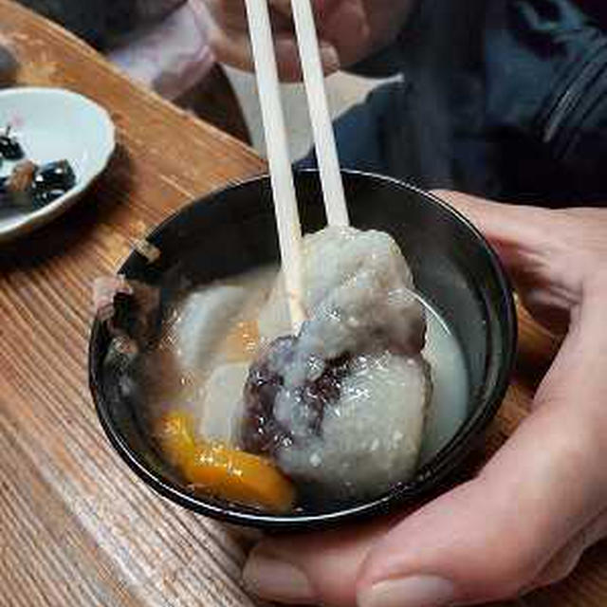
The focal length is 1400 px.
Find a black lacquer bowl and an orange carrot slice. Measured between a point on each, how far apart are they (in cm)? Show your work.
Black lacquer bowl: at (256, 244), depth ≈ 42.2 cm
Orange carrot slice: at (224, 468), depth ≈ 35.0 cm
Gap in the image plane ≈ 5.9 cm
Depth gap = 42.2 − 35.0 = 7.2 cm
Total distance = √(gap in the image plane² + depth gap²) = √(5.9² + 7.2²) = 9.3 cm
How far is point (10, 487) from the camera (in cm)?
42.2
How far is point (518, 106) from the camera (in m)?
0.517
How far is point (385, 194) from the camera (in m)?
0.401
